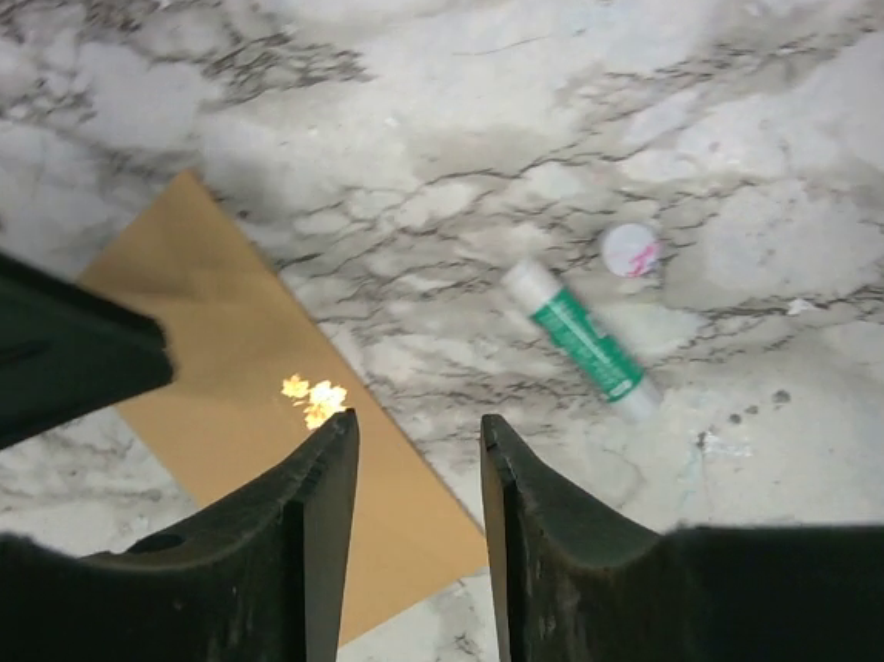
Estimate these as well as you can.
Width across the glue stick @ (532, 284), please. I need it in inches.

0.6 inches

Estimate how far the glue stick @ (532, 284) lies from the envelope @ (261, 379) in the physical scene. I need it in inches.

roughly 5.1 inches

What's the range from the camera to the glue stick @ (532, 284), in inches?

9.2 inches.

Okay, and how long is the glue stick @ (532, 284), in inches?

Best guess, 3.1 inches.

